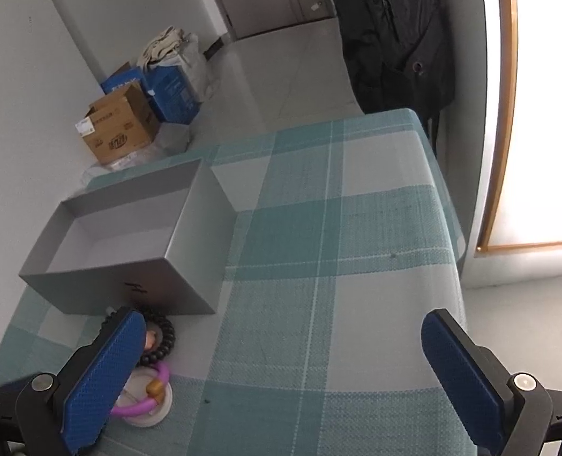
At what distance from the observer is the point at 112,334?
8.6 centimetres

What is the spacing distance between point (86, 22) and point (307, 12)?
1618 mm

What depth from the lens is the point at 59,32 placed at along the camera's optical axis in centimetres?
96.6

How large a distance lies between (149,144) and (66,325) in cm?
104.7

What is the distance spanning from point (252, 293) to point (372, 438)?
124 millimetres

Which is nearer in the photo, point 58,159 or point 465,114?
point 465,114

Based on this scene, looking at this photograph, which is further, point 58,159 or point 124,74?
point 124,74

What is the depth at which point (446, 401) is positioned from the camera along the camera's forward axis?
5.26 inches

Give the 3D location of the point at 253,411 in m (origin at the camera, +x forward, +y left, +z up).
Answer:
(0.165, 0.015, -0.103)

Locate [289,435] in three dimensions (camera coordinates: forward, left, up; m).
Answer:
(0.150, -0.004, -0.110)

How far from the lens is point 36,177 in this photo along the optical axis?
37.46 inches

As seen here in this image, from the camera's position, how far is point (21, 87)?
843 millimetres

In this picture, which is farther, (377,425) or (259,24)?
(259,24)

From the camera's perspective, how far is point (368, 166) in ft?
0.874

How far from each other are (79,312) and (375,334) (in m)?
0.251

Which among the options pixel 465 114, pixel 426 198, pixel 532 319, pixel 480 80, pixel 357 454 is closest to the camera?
pixel 357 454

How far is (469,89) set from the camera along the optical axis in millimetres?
353

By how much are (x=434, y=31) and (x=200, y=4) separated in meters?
2.360

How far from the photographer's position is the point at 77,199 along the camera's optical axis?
285 mm

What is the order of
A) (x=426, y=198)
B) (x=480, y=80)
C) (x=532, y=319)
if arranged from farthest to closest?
(x=532, y=319) → (x=480, y=80) → (x=426, y=198)

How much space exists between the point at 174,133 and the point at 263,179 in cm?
108.8

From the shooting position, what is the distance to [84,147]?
1.166m

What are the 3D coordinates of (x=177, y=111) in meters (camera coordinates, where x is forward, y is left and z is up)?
(1.379, 0.472, 0.523)
